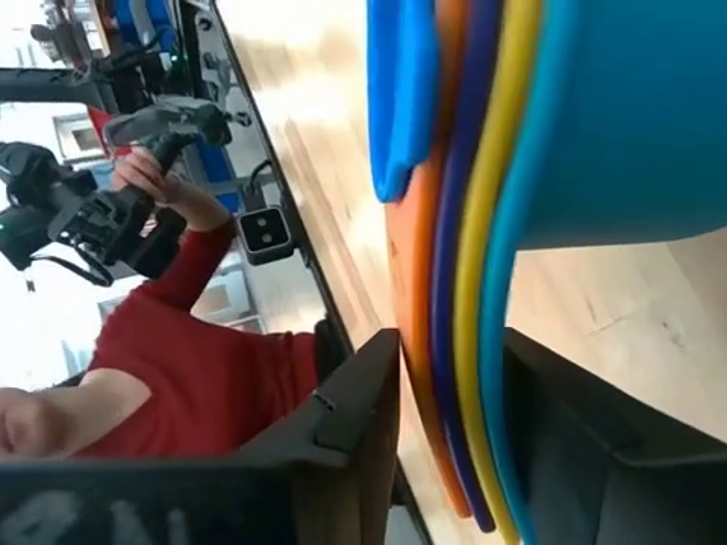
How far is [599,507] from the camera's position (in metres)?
0.061

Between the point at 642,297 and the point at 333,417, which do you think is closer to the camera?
the point at 333,417

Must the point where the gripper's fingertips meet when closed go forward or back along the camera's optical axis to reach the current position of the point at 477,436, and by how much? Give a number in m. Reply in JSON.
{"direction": "back", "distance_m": 0.023}

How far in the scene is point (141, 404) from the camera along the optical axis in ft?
2.562

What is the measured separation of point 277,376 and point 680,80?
0.831 meters

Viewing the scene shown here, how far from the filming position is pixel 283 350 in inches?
34.56

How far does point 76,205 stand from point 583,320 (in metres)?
0.641

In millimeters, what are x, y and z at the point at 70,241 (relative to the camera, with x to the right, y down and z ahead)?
(-350, -37, 622)

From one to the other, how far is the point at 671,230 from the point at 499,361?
39 millimetres

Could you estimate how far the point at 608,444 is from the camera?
0.059 meters

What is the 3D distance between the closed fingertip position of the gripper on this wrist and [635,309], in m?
0.066

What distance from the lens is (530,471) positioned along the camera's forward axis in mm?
84

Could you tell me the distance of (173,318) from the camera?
2.799 ft

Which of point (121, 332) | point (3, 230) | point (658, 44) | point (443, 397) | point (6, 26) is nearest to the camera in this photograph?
point (658, 44)

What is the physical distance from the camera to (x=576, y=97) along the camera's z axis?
6.1 cm

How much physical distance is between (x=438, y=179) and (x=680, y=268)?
0.279 ft

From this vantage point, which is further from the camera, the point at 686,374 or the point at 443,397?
the point at 686,374

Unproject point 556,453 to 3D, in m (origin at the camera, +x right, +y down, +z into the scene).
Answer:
(0.030, 0.028, 0.074)

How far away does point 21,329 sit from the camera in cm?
356.2

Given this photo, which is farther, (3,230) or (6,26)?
(6,26)

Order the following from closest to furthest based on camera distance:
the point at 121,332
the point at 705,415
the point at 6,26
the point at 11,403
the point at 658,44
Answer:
the point at 658,44, the point at 705,415, the point at 11,403, the point at 121,332, the point at 6,26

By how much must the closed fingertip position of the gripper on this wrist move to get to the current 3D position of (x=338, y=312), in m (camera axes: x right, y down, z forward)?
(-0.041, 0.017, 0.340)

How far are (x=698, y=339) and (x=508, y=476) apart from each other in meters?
0.072

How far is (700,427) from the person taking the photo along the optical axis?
126mm

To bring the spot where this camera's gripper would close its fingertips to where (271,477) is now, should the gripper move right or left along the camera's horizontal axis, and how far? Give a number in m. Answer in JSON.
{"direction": "left", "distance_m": 0.026}

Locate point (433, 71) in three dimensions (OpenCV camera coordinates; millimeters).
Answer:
(9, -26, 63)
